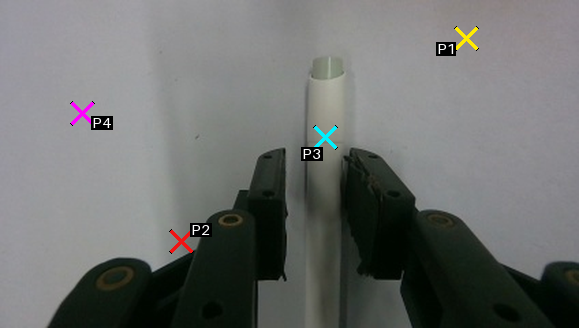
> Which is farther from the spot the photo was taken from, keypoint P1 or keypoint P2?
Keypoint P2 is the farther one.
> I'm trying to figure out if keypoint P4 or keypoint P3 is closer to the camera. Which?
Going with keypoint P3.
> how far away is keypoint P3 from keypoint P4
I'd say 11.6cm.
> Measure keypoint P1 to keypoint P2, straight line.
That's roughly 13.7cm.
